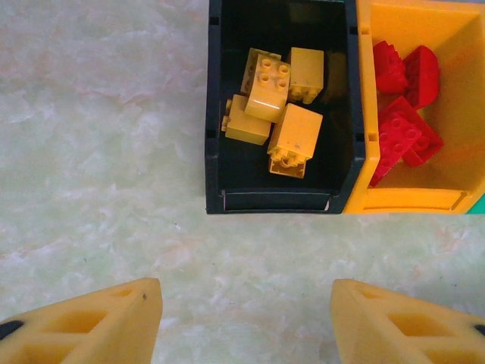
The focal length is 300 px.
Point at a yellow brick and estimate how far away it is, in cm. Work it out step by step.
Position in the image: (241, 127)
Endpoints: (225, 114), (270, 125)
Size in the image = sqrt((270 - 225)^2 + (125 - 114)^2) = 46 px
True size ≈ 4.1 cm
Distance = focal length * true size / size in the image = 300 * 4.1 / 46 = 26.7 cm
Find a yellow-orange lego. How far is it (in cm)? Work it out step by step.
Position in the image: (305, 61)
Endpoints: (304, 103), (306, 48)
Size in the image = sqrt((306 - 304)^2 + (103 - 48)^2) = 55 px
True size ≈ 5.0 cm
Distance = focal length * true size / size in the image = 300 * 5.0 / 55 = 27.3 cm
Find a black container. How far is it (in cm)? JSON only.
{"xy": [273, 26], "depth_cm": 26.9}
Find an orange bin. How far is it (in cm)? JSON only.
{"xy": [447, 185], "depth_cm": 28.6}
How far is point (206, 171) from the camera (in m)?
0.222
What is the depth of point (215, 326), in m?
0.270
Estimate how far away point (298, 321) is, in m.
0.278
